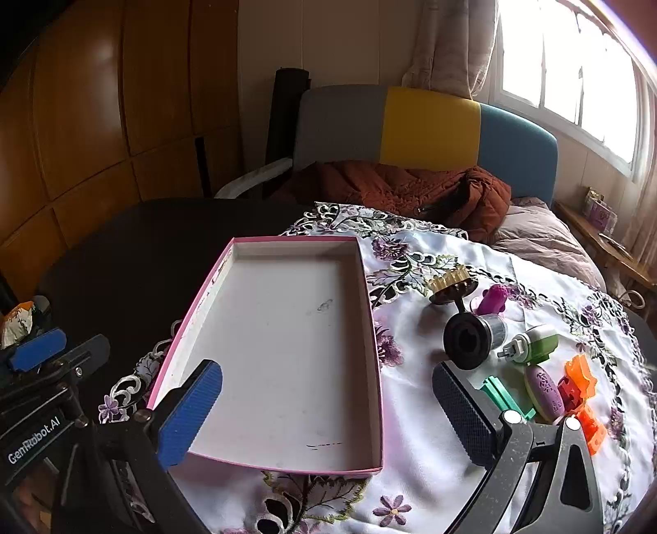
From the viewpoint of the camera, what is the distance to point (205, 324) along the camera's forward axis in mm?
267

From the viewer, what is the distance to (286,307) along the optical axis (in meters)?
0.29

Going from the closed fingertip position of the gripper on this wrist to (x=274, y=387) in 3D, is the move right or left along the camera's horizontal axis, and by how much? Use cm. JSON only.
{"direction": "left", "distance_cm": 4.9}

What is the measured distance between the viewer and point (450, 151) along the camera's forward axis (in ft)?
2.49

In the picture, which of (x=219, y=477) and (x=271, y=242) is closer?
(x=219, y=477)

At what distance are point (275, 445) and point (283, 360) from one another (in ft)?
0.28

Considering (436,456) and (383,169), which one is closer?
(436,456)

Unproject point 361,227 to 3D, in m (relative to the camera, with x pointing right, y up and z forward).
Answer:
(0.063, 0.109, 0.449)

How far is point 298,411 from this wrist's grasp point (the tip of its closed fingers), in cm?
9.8

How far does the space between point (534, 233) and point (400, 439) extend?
659 millimetres

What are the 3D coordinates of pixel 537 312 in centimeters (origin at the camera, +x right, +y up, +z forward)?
(32.9, -3.9, 29.2)

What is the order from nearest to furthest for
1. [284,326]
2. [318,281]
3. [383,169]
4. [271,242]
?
[284,326]
[318,281]
[271,242]
[383,169]

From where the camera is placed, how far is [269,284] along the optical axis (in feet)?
1.06

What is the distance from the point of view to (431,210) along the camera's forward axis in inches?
24.83

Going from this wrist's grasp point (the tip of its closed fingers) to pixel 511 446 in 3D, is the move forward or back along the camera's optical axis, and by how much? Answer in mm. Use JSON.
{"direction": "back", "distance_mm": 82}

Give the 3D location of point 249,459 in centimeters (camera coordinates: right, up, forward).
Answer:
(-6.1, -13.6, 15.9)

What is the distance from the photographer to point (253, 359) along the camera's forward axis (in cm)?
23.4

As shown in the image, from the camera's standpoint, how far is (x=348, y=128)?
2.839 ft

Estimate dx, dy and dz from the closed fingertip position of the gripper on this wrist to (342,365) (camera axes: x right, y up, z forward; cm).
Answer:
(1.4, -3.7, 10.2)

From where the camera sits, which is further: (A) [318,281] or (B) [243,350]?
(A) [318,281]

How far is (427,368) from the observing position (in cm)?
23.0

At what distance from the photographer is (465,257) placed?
390 mm

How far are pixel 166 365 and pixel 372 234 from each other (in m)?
0.37

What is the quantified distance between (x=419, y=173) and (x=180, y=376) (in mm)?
870

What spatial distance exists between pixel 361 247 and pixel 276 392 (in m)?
0.27

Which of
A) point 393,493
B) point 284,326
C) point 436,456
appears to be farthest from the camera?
point 284,326

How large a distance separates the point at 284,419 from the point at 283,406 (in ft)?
0.04
